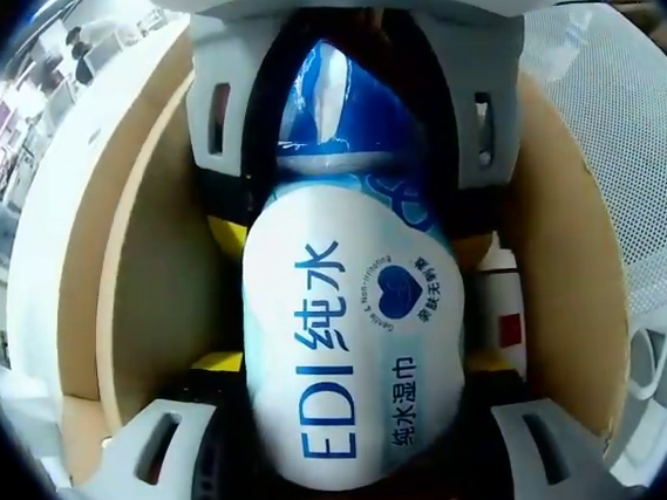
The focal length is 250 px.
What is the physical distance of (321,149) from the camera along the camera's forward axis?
0.307ft

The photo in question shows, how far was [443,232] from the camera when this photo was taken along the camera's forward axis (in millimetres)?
87

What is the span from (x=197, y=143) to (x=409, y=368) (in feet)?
0.345

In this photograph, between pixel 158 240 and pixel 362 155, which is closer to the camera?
pixel 158 240

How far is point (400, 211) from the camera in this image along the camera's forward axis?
87mm

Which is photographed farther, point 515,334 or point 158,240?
point 515,334

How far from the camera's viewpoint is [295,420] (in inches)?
2.54

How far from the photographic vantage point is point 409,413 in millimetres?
65

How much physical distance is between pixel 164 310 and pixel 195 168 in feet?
0.190

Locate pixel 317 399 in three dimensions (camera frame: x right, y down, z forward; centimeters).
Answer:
(-0.6, 4.6, 6.6)

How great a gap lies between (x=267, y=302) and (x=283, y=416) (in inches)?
1.52

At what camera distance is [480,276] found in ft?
0.363

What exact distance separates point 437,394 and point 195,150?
4.75 inches

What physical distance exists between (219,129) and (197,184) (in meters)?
0.029

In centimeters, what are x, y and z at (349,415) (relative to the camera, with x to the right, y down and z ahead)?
(0.4, 5.1, 6.4)

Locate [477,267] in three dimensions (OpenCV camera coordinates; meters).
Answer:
(0.073, 0.009, 0.111)

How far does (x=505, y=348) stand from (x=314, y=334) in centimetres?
9.1

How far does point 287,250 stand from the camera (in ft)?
0.265

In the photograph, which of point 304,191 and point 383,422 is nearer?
point 383,422

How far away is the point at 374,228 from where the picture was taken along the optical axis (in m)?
0.081

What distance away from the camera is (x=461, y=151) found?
0.064 meters
